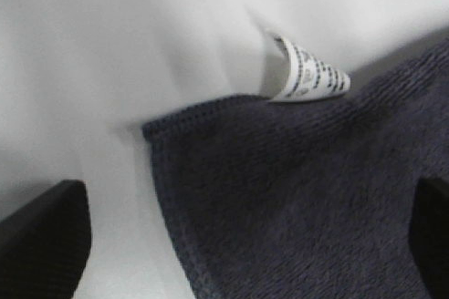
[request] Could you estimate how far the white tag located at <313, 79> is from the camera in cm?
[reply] 13.4 centimeters.
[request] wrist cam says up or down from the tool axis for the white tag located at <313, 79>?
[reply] Up.
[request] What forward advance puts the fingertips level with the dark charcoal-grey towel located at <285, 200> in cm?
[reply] 2.2 centimeters.
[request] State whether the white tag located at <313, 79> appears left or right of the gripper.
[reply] Right.
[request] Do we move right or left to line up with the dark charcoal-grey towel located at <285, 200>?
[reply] Right.
